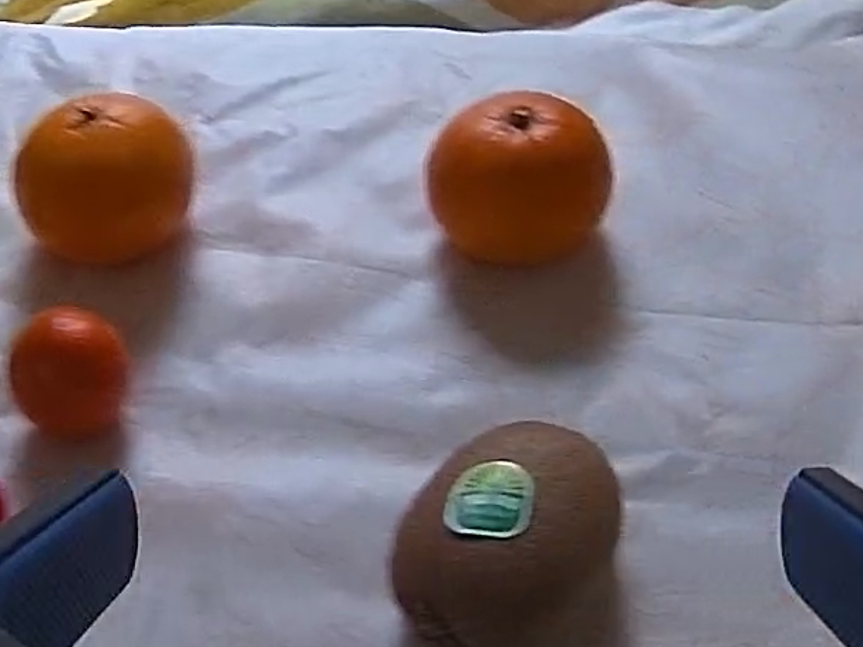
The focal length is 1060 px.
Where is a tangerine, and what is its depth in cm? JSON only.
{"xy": [521, 171], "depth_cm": 30.9}
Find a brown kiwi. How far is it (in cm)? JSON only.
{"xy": [465, 587], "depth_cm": 22.1}
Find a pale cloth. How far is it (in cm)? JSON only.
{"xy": [749, 324], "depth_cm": 30.4}
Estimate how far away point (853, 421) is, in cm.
27.3
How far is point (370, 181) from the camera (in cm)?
35.8
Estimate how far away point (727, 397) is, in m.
0.286
